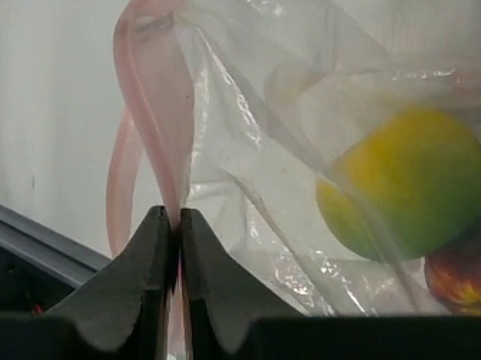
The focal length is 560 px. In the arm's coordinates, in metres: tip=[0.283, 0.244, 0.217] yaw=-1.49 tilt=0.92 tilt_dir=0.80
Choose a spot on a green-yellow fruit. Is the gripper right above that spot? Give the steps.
Green-yellow fruit: at (418, 172)
Going straight down, the gripper lands at: (410, 122)
Gap right in the image: about 0.010 m
Gap up in the image: about -0.022 m
Image right, in the arm's axes = (cos(yaw), sin(yaw)) = (cos(-1.49), sin(-1.49)) = (0.081, -0.997)
Image up, in the arm's axes = (-sin(yaw), cos(yaw)) = (0.997, 0.081)
Move = gap right * image right + gap up * image up = 0.010 * (0.081, -0.997) + (-0.022) * (0.997, 0.081) = (-0.021, -0.012) m
Target = tip + move = (0.283, 0.244) + (-0.021, -0.012) = (0.262, 0.232) m
Length of the move = sqrt((-0.021)^2 + (-0.012)^2) = 0.024 m
Lined up (within 0.02 m)? 0.024 >= 0.02, so no
